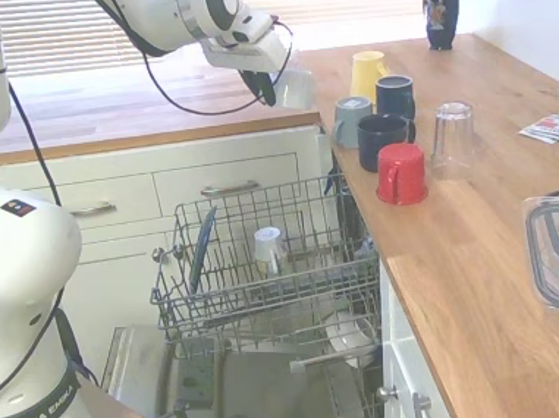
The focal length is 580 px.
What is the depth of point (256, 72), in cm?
112.2
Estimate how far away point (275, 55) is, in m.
1.05
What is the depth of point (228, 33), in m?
1.03
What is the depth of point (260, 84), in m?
1.14
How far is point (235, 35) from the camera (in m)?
1.03
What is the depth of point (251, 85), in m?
1.17
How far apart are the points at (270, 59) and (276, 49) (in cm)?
2.2
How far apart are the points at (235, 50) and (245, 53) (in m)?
0.03
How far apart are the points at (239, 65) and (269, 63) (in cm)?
8.5
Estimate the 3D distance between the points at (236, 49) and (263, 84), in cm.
9.1
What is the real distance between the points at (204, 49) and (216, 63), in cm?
3.7
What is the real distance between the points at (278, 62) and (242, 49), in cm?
7.9
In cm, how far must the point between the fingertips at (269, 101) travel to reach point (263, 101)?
1.3
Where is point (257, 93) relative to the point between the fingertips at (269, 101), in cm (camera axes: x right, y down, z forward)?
-2.1, -1.7, -2.1
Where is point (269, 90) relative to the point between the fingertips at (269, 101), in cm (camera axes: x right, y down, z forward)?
0.5, -2.2, -3.1
